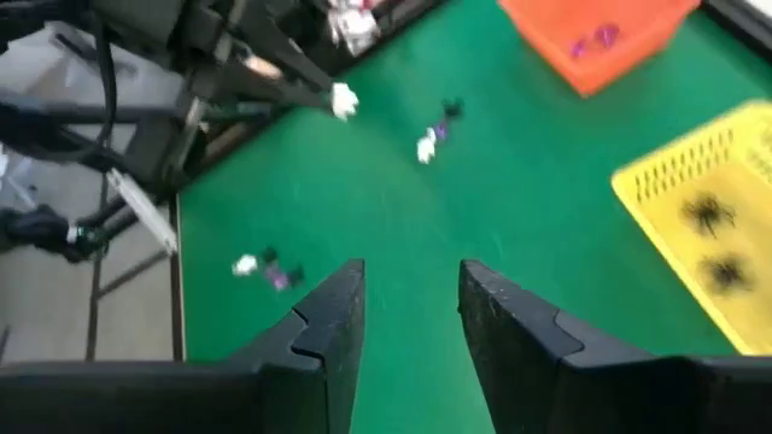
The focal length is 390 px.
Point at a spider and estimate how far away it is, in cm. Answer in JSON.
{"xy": [725, 270], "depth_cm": 29.4}
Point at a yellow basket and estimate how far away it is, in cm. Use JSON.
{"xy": [692, 191], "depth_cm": 32.2}
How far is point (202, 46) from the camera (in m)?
0.223
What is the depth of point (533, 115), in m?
0.417
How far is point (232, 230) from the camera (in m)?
0.584
